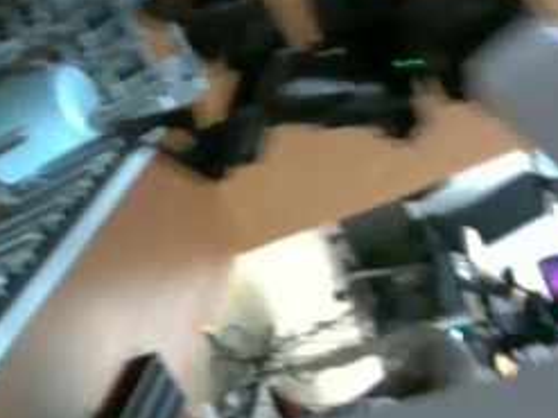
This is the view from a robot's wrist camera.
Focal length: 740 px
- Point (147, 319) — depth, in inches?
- 27.9 in
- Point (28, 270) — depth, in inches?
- 21.2 in
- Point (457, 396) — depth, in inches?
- 16.3 in
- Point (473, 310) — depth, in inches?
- 114.4 in
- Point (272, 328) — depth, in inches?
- 130.8 in
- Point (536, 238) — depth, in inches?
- 129.9 in
